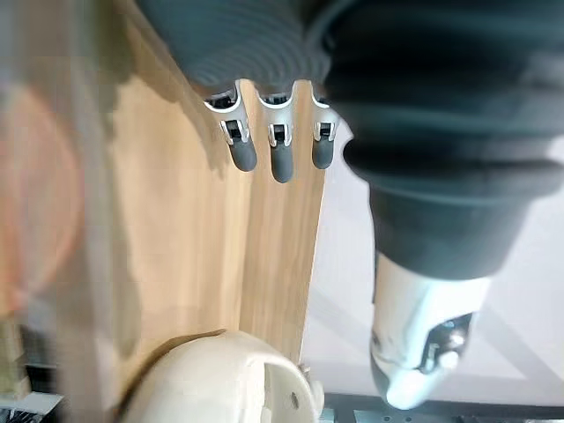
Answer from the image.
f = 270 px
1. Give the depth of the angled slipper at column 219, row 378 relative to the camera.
Depth: 101mm.
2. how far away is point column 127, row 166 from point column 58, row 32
I'd say 28mm.
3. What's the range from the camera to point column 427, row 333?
About 63mm.
